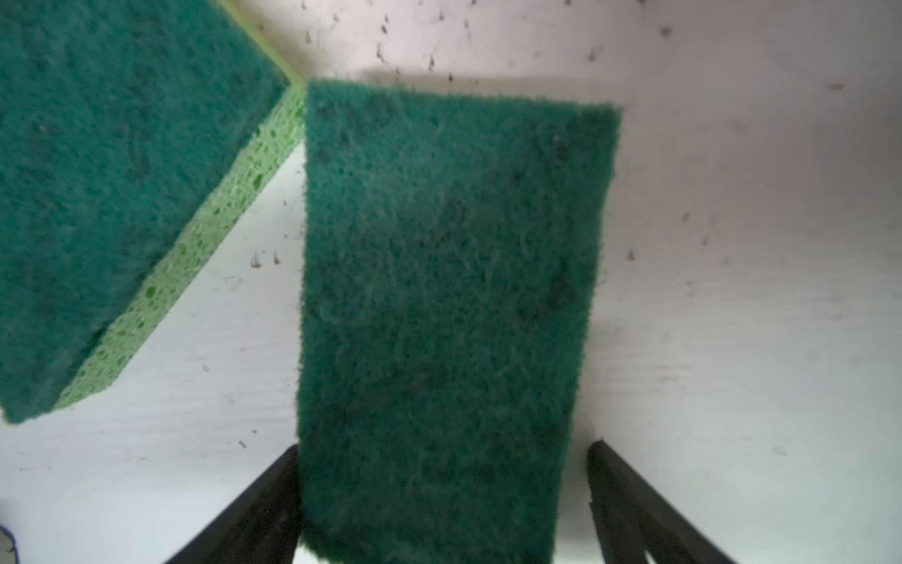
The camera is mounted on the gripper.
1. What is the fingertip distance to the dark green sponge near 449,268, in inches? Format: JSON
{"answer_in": 2.2}
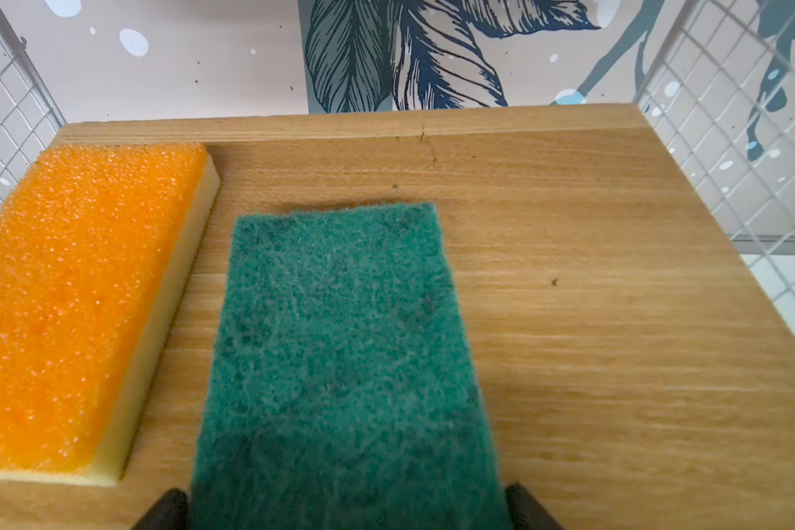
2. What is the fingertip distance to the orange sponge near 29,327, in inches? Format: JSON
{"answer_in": 3.9}
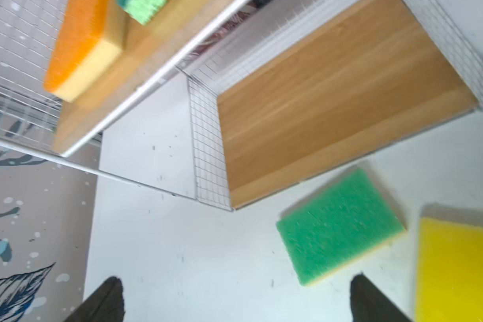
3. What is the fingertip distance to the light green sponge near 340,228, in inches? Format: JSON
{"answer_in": 8.5}
